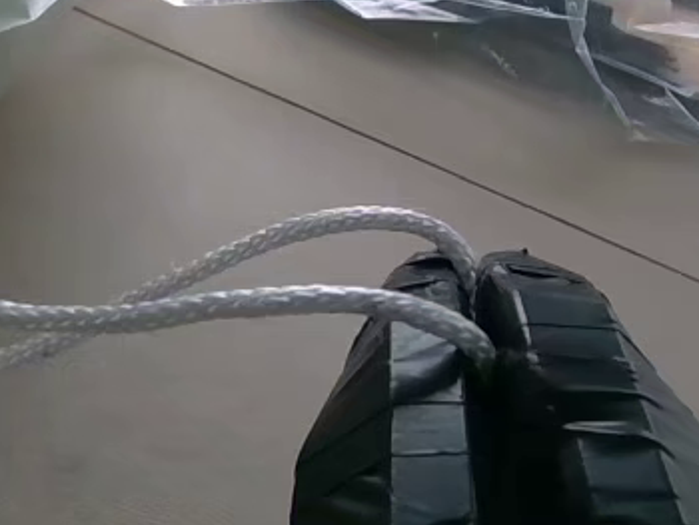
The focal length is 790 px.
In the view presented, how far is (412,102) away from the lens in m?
0.246

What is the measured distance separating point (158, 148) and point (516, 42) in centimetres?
14.3

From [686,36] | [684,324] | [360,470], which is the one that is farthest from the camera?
[686,36]

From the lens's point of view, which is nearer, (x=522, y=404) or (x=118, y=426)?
(x=522, y=404)

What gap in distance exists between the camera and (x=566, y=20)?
0.935 feet

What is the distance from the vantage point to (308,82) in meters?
0.243

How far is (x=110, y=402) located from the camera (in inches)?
5.94

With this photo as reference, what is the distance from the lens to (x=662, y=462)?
0.201ft

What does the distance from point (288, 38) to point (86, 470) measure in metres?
0.162

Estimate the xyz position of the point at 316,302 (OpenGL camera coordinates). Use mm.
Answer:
(-3, -4, -80)

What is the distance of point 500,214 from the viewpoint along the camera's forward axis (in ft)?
0.706

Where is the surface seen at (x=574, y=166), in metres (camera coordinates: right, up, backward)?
(0.069, 0.030, -0.240)

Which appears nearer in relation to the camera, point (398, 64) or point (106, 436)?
point (106, 436)

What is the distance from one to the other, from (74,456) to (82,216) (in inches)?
2.37

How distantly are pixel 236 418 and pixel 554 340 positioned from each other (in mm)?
94

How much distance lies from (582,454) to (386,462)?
0.050ft

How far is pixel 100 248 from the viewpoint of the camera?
175 millimetres

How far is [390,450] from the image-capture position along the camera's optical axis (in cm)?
6.2

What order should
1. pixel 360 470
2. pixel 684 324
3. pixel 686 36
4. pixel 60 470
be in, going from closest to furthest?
pixel 360 470 → pixel 60 470 → pixel 684 324 → pixel 686 36

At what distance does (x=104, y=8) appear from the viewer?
0.820 ft

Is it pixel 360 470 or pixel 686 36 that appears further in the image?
pixel 686 36

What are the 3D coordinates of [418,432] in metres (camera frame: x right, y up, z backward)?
(0.006, -0.013, -0.064)
